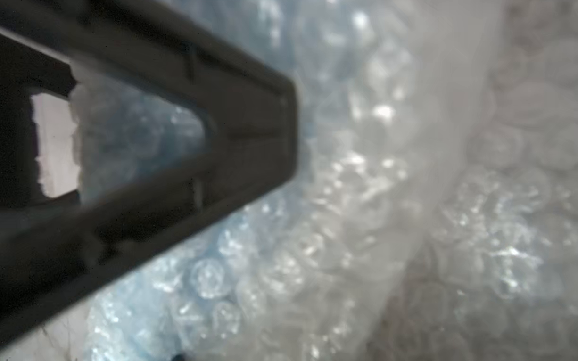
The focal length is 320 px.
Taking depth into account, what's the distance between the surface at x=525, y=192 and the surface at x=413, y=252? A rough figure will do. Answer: About 3 centimetres
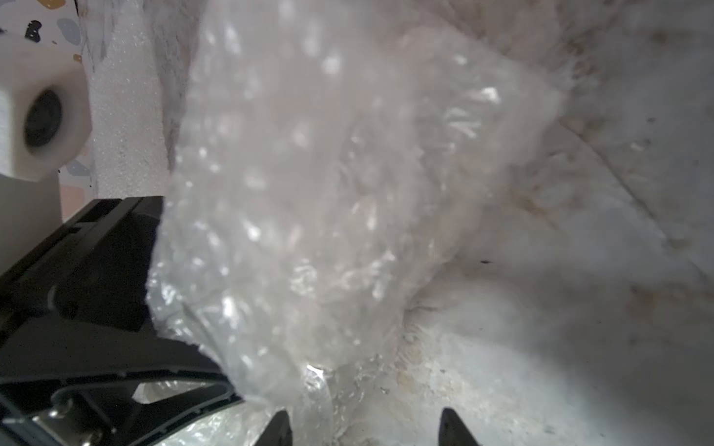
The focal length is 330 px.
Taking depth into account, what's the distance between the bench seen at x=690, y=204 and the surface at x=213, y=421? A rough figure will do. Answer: About 18 centimetres
